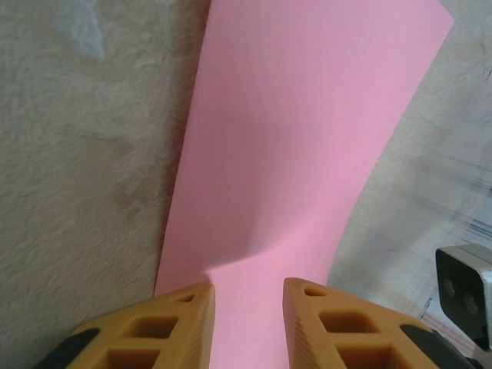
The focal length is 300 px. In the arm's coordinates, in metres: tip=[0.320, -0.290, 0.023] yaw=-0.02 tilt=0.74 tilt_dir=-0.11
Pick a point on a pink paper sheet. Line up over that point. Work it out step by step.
Pink paper sheet: at (306, 84)
Where the gripper would land: (231, 279)
Offset right in the picture ~ 0.027 m
Offset up in the picture ~ 0.059 m
Picture right, in the arm's axes = (cos(yaw), sin(yaw)) = (cos(-0.02), sin(-0.02)) = (1.000, -0.020)
Picture up, in the arm's axes = (-sin(yaw), cos(yaw)) = (0.020, 1.000)
Move = offset right * picture right + offset up * picture up = 0.027 * (1.000, -0.020) + 0.059 * (0.020, 1.000) = (0.028, 0.058) m
New position = tip + move = (0.320, -0.290) + (0.028, 0.058) = (0.348, -0.232) m
Length of the move = sqrt(0.028**2 + 0.058**2) = 0.064 m
Already lined up (within 0.02 m)? 0.064 >= 0.02, so no
